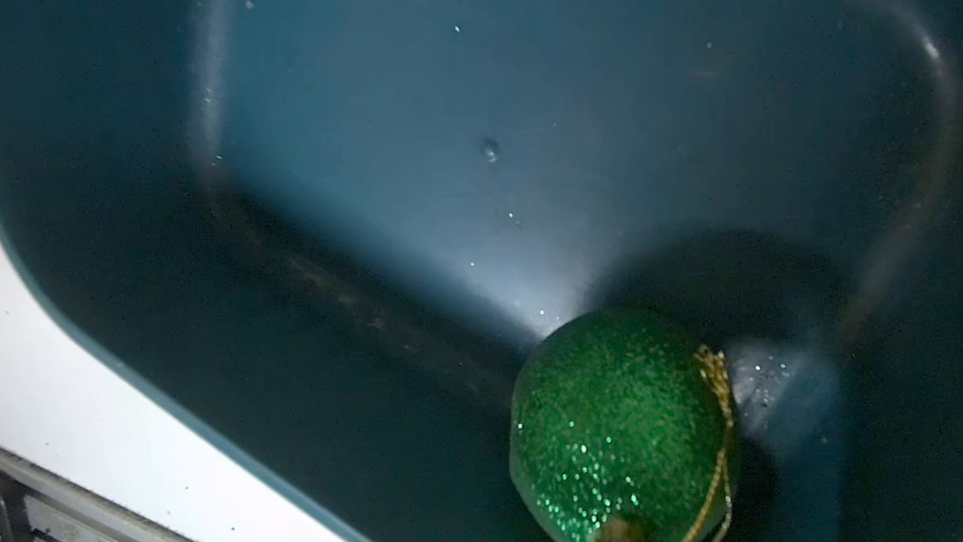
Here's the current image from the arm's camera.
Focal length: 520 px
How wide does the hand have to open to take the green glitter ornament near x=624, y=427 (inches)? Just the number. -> 2.4
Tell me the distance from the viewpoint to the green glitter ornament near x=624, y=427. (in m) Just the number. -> 0.120
